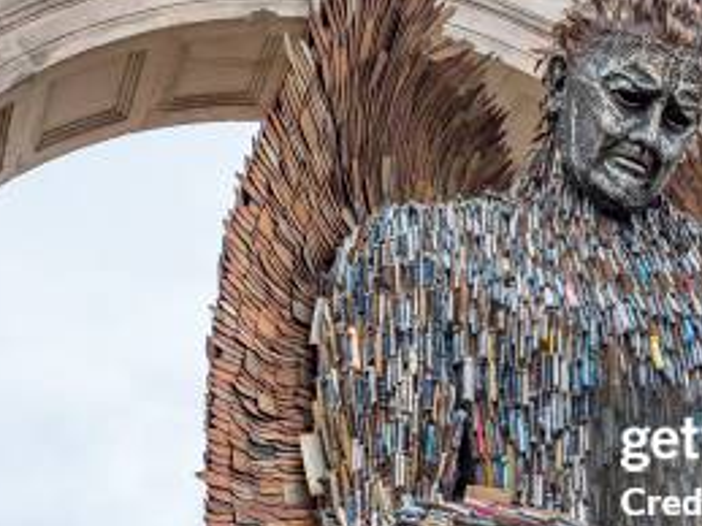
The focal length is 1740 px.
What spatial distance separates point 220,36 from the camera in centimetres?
1084

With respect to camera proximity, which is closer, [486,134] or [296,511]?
[296,511]

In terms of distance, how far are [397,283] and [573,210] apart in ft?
1.74

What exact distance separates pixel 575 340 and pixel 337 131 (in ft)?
2.62

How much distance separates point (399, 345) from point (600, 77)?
81 cm

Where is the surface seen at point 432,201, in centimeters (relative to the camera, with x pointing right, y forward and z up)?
(19, 404, 14)

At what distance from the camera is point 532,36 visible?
10.8 meters

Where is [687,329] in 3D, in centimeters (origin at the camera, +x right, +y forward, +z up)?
(71, 366, -14)

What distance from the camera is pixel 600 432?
3530 millimetres

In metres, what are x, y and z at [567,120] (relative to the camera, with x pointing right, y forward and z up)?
(0.51, 4.05, 0.33)

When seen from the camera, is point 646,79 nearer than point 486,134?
Yes

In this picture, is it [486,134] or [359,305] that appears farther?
[486,134]

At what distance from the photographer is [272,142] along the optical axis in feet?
12.9

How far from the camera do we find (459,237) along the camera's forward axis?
12.6 ft

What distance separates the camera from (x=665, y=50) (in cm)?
389

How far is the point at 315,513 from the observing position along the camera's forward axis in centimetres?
362

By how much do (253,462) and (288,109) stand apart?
33.0 inches

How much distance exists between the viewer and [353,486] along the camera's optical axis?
139 inches

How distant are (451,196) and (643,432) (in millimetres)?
1103

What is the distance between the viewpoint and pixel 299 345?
380cm

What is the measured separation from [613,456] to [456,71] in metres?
1.26
